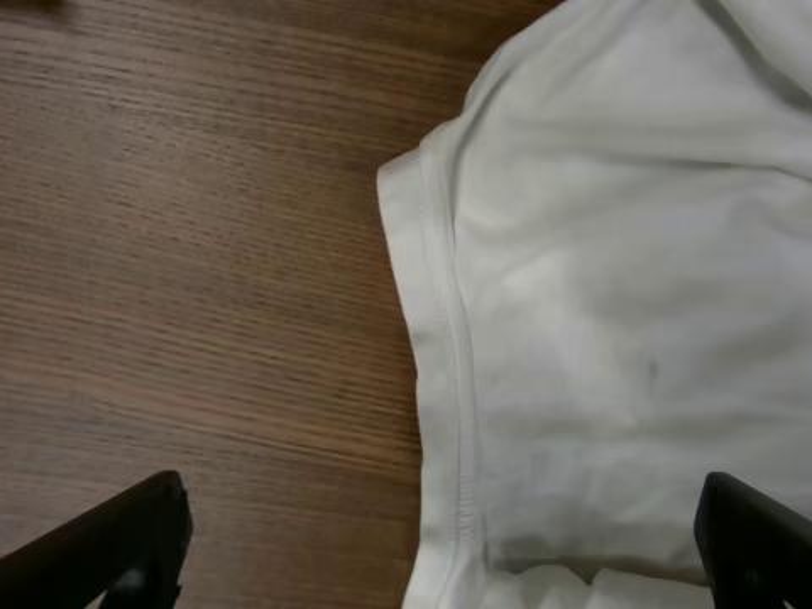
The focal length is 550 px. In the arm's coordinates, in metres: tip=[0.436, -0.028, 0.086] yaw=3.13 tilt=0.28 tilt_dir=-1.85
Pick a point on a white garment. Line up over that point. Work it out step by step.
White garment: pixel (685, 219)
Going straight down, the gripper lands at: (423, 351)
Gap right in the image ≈ 0.089 m
Gap up in the image ≈ 0.046 m
Image right, in the arm's axes = (cos(yaw), sin(yaw)) = (cos(3.13), sin(3.13)) = (-1.000, 0.012)
Image up, in the arm's axes = (-sin(yaw), cos(yaw)) = (-0.012, -1.000)
Move = gap right × image right + gap up × image up = 0.089 × (-1.000, 0.012) + 0.046 × (-0.012, -1.000) = (-0.090, -0.045) m
Target = tip + move = (0.436, -0.028) + (-0.090, -0.045) = (0.346, -0.073) m
Length of the move = √((-0.090)² + (-0.045)²) = 0.101 m
Already lined up (within 0.02 m)? 0.101 ≥ 0.02, so no
